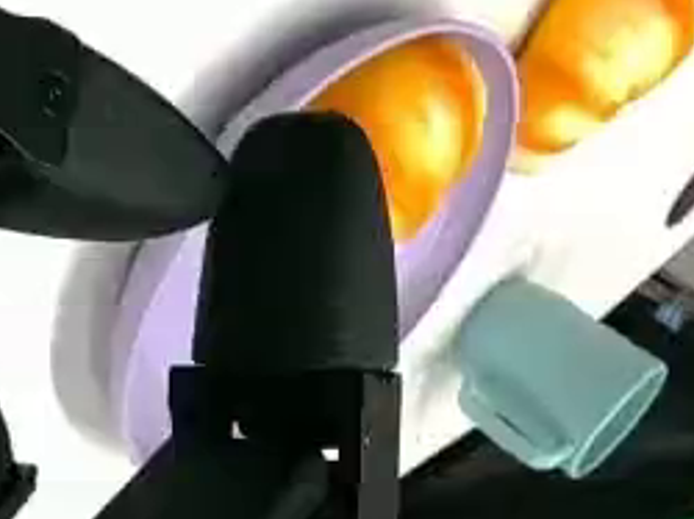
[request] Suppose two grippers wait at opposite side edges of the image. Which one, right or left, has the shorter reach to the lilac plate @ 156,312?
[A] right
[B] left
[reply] B
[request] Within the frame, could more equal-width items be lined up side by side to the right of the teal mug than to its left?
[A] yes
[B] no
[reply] B
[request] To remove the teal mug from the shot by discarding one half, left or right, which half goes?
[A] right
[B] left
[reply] A
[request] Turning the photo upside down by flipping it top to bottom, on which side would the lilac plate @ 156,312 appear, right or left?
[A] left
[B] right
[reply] A
